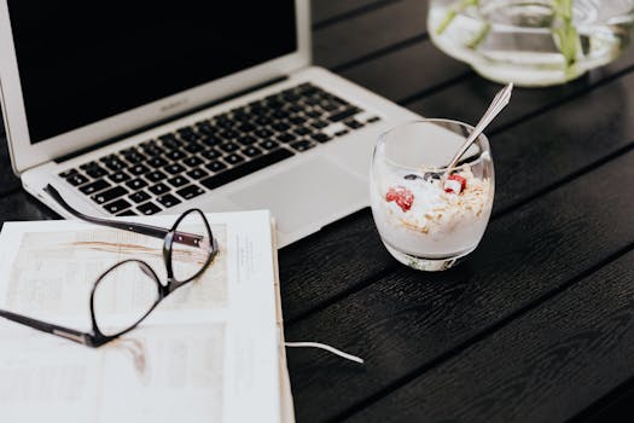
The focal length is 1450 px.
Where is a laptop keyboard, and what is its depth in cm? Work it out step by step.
Position in the image: (216, 150)
Edges: (79, 191), (376, 116)
Span in the image = sqrt((376 - 79)^2 + (191 - 116)^2) = 306 px
Physical span ≈ 23.0 cm
Distance from the camera = focal length * physical span / span in the image = 1450 * 23.0 / 306 = 109.0 cm
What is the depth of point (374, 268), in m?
0.975
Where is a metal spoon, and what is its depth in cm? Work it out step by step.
Position in the image: (484, 121)
Edges: (447, 172), (512, 82)
Span in the image = sqrt((512 - 447)^2 + (172 - 82)^2) = 111 px
Physical span ≈ 7.3 cm
Distance from the camera = focal length * physical span / span in the image = 1450 * 7.3 / 111 = 95.4 cm
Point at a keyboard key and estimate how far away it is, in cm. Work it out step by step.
Position in the image: (246, 168)
Edges: (204, 185), (290, 151)
Span in the image = sqrt((290 - 204)^2 + (185 - 151)^2) = 92 px
Physical span ≈ 6.8 cm
Distance from the camera = focal length * physical span / span in the image = 1450 * 6.8 / 92 = 107.2 cm
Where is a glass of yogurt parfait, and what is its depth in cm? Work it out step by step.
Position in the image: (430, 192)
Edges: (430, 120), (431, 270)
Span in the image = sqrt((431 - 430)^2 + (270 - 120)^2) = 150 px
Physical span ≈ 9.8 cm
Distance from the camera = focal length * physical span / span in the image = 1450 * 9.8 / 150 = 94.7 cm
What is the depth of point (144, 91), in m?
1.105
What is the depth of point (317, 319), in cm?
93.4
